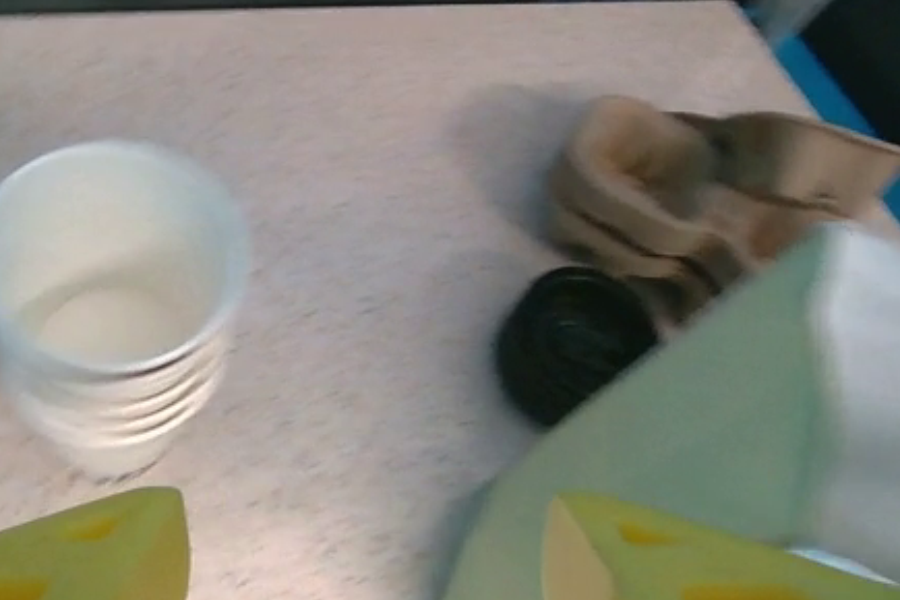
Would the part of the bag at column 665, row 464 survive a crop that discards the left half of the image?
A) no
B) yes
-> B
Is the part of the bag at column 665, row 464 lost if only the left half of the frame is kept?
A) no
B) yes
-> B
